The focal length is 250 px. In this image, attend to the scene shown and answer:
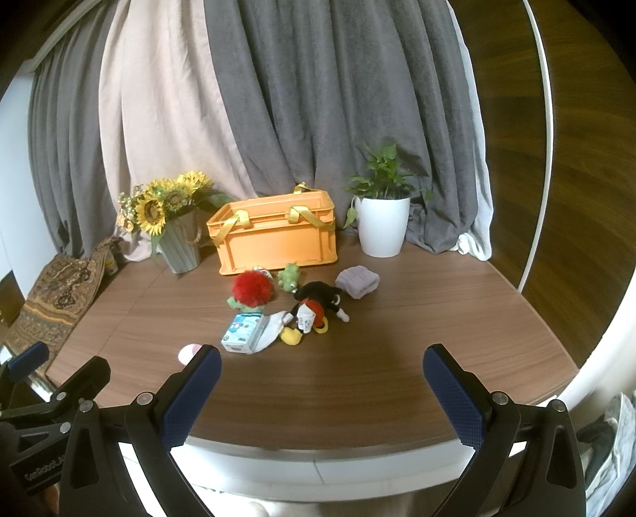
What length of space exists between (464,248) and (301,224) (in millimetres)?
434

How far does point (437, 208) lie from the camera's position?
0.571m

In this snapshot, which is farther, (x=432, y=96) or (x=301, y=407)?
(x=432, y=96)

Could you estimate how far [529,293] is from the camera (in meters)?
0.392

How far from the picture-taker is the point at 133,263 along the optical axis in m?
0.709

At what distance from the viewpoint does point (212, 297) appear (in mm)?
503

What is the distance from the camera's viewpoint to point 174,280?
0.580m

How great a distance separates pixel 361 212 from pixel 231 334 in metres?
0.383

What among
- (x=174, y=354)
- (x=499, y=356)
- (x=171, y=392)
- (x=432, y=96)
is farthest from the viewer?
(x=432, y=96)

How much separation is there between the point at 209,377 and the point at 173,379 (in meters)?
0.018

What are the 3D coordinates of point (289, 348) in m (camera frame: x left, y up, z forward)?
(0.051, -0.117, 0.371)

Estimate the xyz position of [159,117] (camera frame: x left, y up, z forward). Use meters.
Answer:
(0.475, 0.456, 0.486)

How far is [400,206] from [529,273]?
338mm

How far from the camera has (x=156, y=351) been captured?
363 mm

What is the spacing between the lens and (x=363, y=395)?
29.1 cm

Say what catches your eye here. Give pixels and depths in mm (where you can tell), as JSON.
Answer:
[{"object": "red fluffy toy", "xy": [253, 288], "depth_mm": 436}, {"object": "pink sponge egg", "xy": [188, 352]}, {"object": "black mouse plush", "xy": [316, 304], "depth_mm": 365}, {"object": "folded lilac cloth", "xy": [358, 280], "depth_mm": 446}, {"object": "blue tissue pack", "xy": [243, 332], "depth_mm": 362}, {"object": "white potted plant", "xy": [384, 215], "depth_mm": 529}]

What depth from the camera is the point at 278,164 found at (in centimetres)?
61.5

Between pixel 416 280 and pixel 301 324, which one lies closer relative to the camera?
pixel 301 324
